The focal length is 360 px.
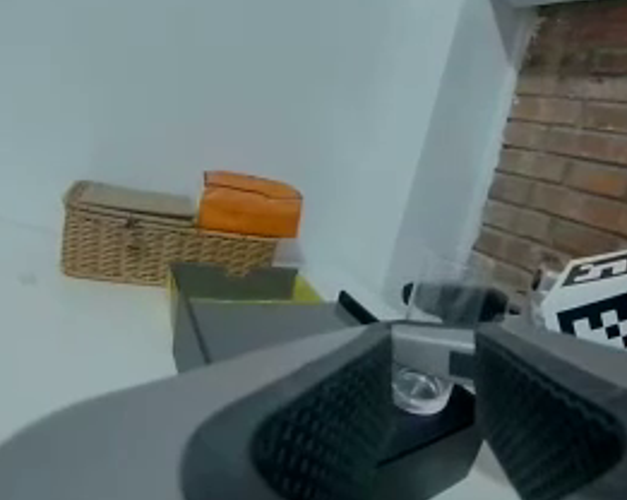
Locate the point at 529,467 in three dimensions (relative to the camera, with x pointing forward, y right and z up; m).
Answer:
(0.078, 0.049, -0.058)

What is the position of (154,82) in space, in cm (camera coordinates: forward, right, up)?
(54.7, -26.4, 24.7)

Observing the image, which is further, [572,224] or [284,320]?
[572,224]

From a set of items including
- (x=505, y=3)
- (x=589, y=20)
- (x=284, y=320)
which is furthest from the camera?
(x=505, y=3)

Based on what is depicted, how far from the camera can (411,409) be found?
0.921 ft

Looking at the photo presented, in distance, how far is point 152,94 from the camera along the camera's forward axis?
21.81 inches

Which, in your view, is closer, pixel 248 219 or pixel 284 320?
pixel 284 320

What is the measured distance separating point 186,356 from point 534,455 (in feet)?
1.09

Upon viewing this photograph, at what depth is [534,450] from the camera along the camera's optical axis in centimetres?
7.5

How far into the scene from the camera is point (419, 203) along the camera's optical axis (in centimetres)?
65.3

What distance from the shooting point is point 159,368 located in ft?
1.27

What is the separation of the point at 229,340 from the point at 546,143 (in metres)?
0.62

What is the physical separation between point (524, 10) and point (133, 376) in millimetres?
898

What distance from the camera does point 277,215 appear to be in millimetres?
573

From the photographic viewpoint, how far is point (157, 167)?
0.60 meters

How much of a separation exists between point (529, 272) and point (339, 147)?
0.45m

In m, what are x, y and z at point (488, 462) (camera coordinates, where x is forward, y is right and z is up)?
(0.324, 0.156, -0.222)

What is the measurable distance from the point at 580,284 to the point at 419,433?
0.16m

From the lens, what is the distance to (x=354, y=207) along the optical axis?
76.6 cm

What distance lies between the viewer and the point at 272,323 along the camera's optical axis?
411mm

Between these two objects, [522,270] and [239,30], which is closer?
[239,30]

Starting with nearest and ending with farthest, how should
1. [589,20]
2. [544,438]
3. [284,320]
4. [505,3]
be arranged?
[544,438], [284,320], [589,20], [505,3]

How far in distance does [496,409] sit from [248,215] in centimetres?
49.9
